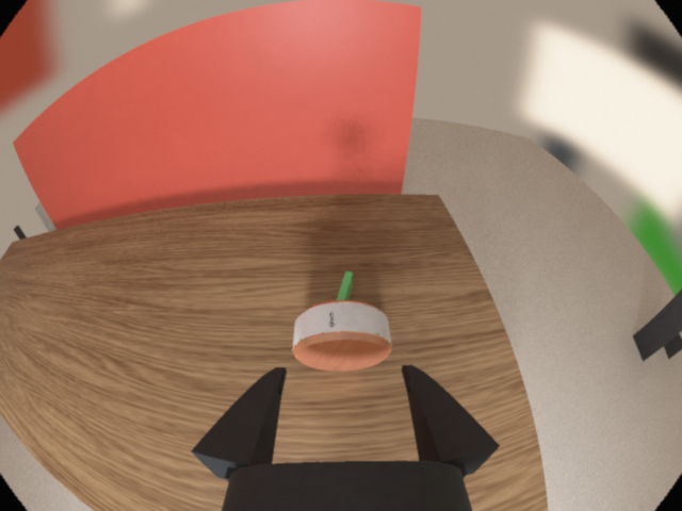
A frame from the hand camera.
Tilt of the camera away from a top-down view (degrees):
44
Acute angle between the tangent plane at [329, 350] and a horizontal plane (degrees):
90
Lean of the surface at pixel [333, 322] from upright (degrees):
81
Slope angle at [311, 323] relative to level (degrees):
33
